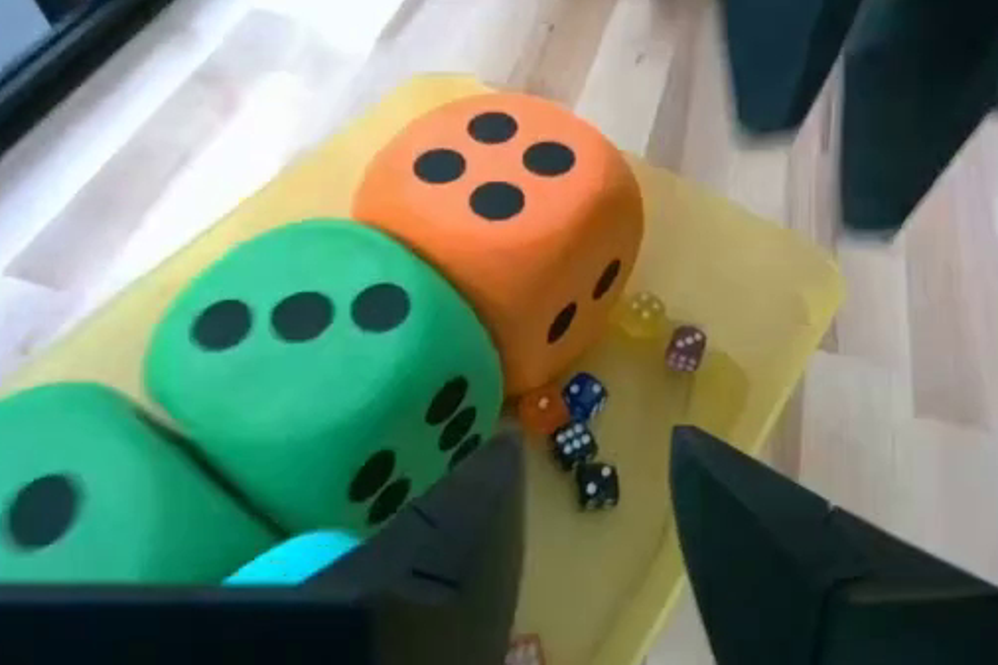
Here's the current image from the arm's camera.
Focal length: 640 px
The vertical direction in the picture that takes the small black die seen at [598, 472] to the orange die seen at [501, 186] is up.
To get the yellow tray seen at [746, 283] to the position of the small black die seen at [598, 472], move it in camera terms 6 centimetres left, 7 centimetres down and 3 centimetres back.
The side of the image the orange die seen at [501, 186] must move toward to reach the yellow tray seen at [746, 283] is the right.
